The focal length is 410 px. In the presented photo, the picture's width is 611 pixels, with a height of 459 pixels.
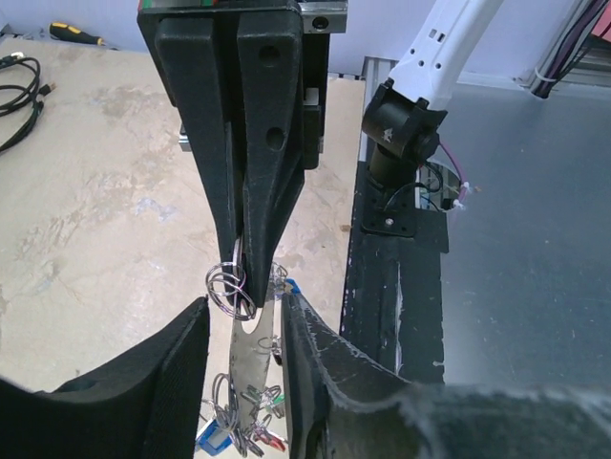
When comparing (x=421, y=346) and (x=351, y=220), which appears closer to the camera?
(x=421, y=346)

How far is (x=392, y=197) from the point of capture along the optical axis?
0.563 m

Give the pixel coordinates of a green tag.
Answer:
(280,398)

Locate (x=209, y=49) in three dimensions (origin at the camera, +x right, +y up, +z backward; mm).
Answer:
(-34, 63, -141)

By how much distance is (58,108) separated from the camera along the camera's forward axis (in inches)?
25.46

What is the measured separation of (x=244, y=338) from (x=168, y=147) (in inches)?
19.71

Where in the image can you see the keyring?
[256, 349]

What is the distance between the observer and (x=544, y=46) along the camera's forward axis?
709 mm

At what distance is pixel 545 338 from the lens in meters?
0.473

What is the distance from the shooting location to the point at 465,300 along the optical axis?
0.494 meters

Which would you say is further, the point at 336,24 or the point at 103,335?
the point at 103,335

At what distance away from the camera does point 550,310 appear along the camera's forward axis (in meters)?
0.495

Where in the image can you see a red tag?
[272,443]

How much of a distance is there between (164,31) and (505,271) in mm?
497

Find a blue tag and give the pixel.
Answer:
(213, 436)

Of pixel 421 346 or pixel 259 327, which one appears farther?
pixel 421 346

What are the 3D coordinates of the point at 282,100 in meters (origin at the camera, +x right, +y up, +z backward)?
(-0.009, 0.049, -0.155)

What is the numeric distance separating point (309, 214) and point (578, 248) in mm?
346

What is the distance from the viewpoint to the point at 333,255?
0.524m

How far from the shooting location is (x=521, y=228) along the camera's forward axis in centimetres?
56.3

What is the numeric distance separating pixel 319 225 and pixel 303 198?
49 millimetres
